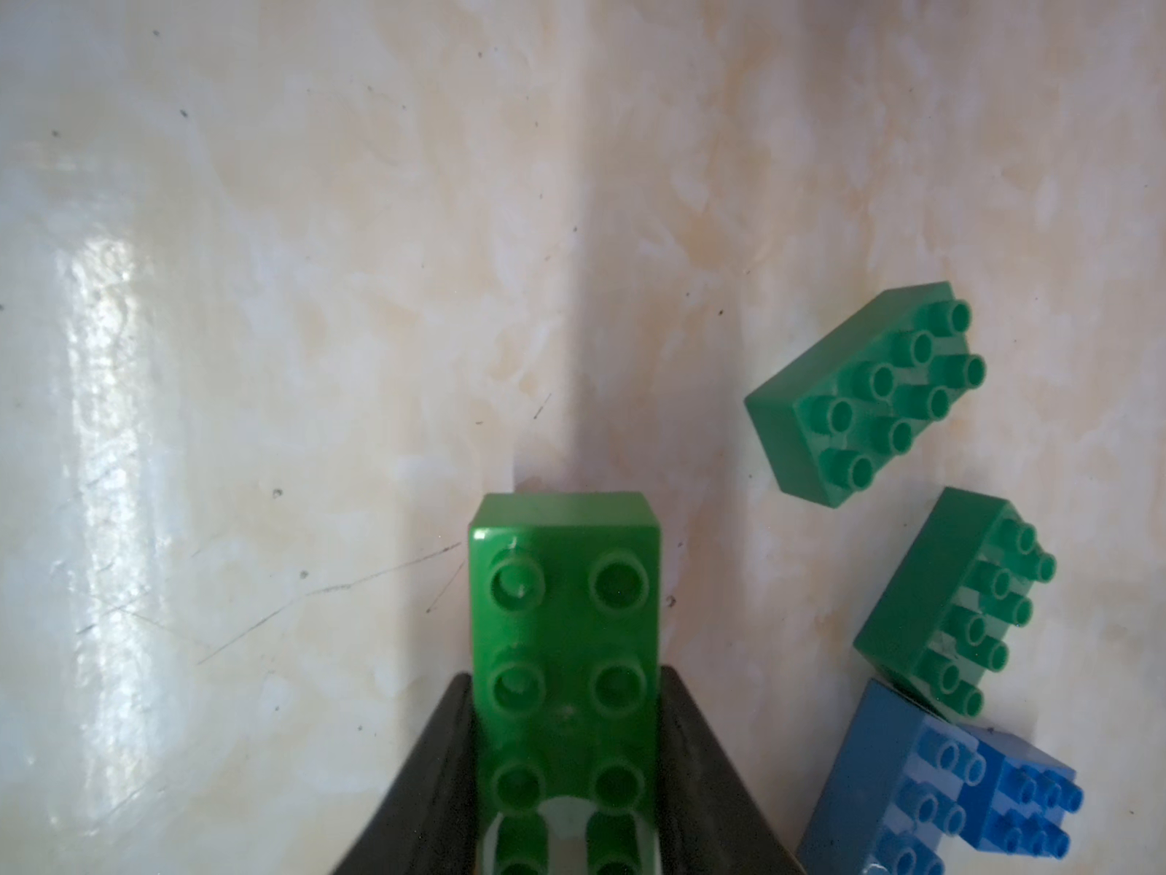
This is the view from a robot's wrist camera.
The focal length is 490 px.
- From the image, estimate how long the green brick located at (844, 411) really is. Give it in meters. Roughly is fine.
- 0.07 m, roughly.
